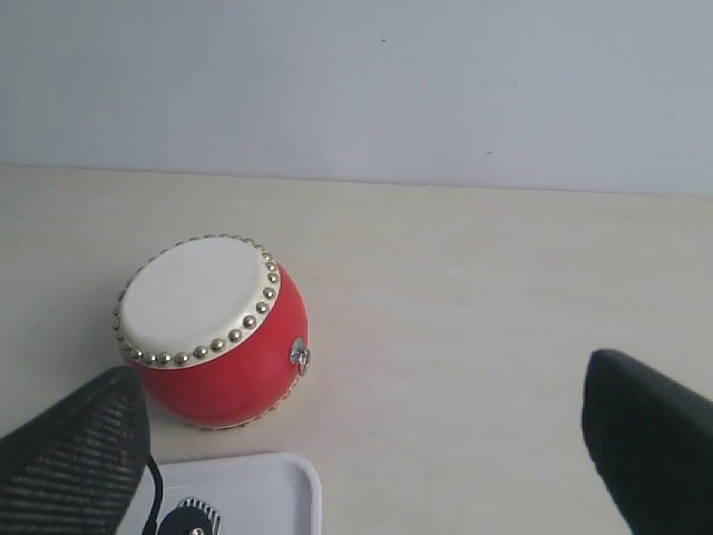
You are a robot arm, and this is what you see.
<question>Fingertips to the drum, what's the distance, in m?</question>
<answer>0.273 m</answer>
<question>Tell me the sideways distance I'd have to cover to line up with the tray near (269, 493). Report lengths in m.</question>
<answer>Left by 0.060 m</answer>
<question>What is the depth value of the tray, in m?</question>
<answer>0.391 m</answer>
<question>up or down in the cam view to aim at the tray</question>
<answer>Down</answer>
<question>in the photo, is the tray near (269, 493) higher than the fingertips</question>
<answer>No</answer>
